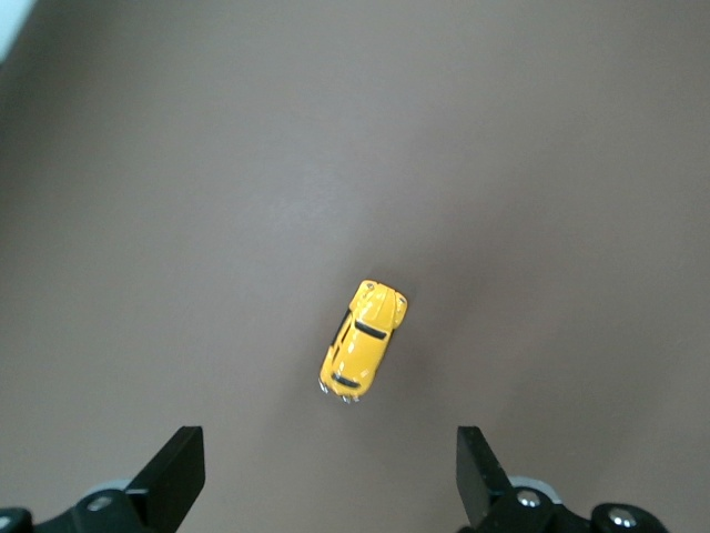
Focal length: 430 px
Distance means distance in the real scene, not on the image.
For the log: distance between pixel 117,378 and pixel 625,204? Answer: 49.2cm.
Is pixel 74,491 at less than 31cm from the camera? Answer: No.
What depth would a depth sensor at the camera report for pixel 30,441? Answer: 40.0cm.
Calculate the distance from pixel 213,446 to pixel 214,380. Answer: 6.5cm.
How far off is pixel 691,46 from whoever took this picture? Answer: 37.6cm.
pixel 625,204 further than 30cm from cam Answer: Yes.
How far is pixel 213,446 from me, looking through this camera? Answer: 40.2cm.
